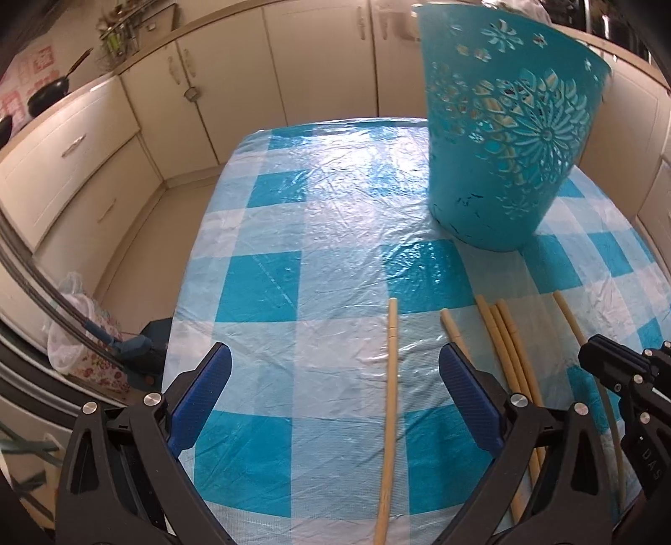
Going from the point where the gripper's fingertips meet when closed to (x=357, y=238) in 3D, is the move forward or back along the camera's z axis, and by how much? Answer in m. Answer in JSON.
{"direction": "forward", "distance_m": 0.053}

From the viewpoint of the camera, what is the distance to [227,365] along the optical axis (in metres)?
0.105

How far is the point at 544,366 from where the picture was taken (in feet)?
0.350

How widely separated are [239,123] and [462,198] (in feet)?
3.453

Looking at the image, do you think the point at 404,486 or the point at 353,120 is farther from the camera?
the point at 353,120

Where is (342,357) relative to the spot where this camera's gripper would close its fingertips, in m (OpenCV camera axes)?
(0.005, 0.010, 0.002)

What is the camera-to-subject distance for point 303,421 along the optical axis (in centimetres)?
11.2

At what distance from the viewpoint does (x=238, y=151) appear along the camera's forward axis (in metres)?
0.293

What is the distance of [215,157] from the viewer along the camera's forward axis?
3.354 ft

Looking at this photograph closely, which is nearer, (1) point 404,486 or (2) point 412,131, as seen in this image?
(1) point 404,486

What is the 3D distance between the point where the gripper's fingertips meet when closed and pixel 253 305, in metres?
0.059

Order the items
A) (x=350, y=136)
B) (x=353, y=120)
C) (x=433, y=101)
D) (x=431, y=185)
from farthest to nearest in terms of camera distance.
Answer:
(x=353, y=120) > (x=350, y=136) > (x=431, y=185) > (x=433, y=101)

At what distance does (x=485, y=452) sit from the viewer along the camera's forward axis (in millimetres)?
88

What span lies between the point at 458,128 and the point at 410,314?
0.111 m

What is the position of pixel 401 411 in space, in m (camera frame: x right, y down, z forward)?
(0.034, 0.068, 0.111)

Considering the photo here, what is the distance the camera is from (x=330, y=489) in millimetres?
88

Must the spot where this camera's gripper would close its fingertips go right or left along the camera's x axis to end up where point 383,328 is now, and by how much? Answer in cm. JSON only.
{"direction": "right", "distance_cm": 2.8}

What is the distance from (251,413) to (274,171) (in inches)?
8.94

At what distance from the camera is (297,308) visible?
15.3 cm

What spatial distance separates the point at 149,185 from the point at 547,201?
56.02 inches

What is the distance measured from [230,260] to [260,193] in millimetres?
81

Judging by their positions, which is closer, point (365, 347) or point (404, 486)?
point (404, 486)

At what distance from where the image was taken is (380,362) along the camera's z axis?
12.8 cm

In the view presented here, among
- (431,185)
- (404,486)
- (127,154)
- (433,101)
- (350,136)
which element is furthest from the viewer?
(127,154)

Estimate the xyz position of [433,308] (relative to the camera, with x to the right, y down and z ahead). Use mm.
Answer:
(59, 21, 143)

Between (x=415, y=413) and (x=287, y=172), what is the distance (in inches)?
9.36

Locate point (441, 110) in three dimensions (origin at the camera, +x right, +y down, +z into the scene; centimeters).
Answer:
(6.3, -9.5, 11.9)
